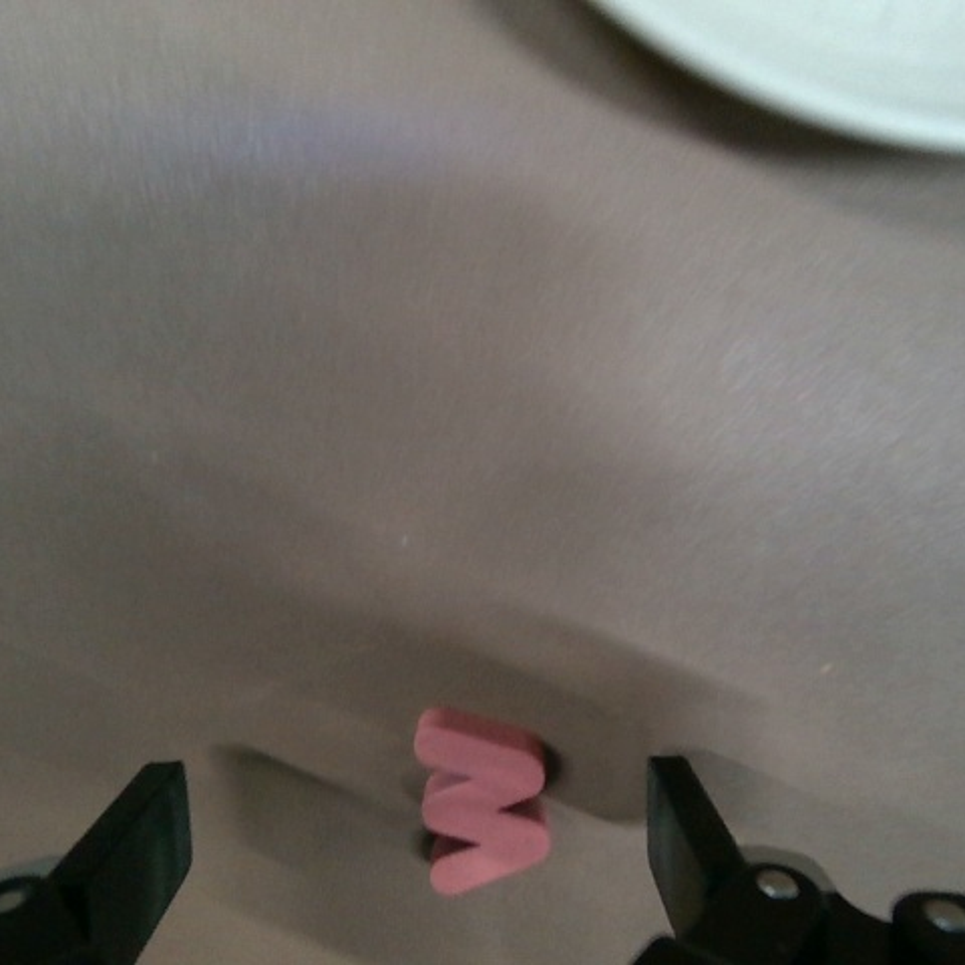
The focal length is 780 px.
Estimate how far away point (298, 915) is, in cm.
16.2
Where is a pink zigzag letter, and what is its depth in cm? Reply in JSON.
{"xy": [481, 805], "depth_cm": 14.6}
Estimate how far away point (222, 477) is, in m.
0.144
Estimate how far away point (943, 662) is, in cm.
14.3
